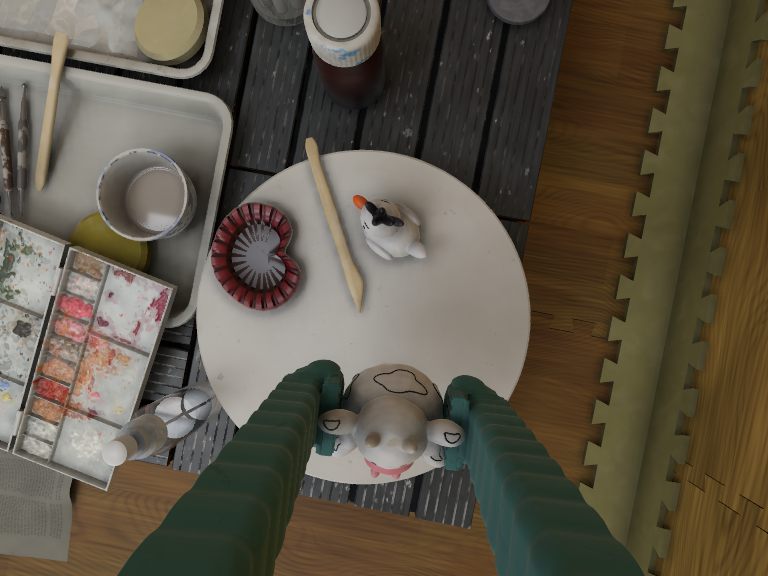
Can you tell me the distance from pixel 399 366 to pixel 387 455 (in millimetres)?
53

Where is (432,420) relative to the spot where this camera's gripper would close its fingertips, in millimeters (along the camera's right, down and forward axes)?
(21, -1, -25)

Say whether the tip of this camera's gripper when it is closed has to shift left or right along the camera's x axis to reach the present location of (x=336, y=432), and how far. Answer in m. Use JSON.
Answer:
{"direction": "left", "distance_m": 0.028}

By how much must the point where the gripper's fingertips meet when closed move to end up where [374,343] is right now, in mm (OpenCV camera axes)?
(-12, -27, 114)

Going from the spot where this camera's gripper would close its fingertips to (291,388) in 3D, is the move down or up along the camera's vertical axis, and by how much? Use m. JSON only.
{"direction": "up", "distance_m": 0.022}

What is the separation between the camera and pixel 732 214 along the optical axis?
0.53 metres

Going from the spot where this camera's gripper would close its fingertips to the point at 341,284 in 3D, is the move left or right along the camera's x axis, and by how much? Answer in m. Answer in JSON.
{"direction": "left", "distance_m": 0.039}

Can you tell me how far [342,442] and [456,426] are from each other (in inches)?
2.61

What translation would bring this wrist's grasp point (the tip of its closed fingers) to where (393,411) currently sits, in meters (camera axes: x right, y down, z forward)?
(0.000, -0.011, -0.045)

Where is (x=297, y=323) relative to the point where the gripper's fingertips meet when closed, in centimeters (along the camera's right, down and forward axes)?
(-7.4, -4.3, 11.5)

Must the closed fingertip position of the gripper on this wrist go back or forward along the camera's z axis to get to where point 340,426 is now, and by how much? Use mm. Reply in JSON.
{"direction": "back", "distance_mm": 43}

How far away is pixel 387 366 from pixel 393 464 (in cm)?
5.4

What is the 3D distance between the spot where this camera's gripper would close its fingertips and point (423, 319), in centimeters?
12.5

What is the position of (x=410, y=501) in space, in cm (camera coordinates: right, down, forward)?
(2.4, 19.4, 46.6)

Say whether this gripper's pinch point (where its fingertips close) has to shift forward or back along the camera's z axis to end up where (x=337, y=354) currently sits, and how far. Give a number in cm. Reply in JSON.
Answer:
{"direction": "forward", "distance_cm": 11.4}

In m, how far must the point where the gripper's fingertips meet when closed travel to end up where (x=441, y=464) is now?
0.04

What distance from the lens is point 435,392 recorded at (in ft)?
0.91

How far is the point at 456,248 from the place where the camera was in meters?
0.41

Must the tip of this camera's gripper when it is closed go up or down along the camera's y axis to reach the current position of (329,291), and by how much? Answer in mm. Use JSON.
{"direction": "up", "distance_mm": 68}

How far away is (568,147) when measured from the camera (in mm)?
612
